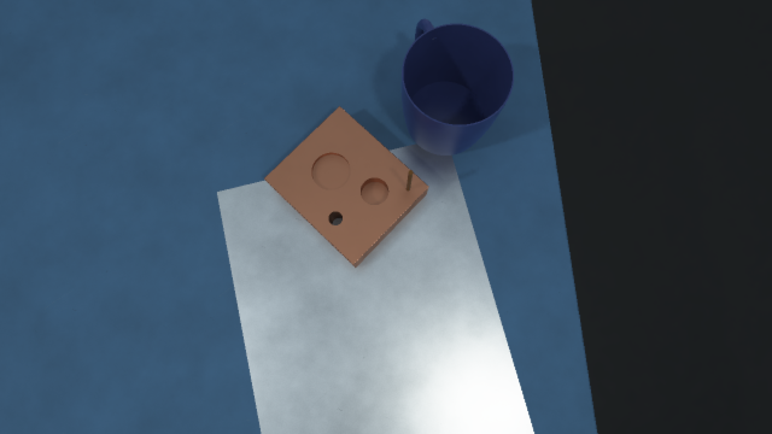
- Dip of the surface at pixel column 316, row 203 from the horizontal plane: 0°
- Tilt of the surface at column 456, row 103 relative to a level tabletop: 0°
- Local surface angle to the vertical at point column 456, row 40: 1°
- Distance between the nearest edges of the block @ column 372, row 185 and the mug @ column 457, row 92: 1 inch
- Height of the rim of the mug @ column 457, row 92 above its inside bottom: 4 inches
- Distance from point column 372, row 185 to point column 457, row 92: 6 inches
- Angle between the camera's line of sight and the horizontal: 78°
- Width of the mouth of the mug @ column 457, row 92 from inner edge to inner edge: 4 inches
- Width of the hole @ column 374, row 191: 1 inch
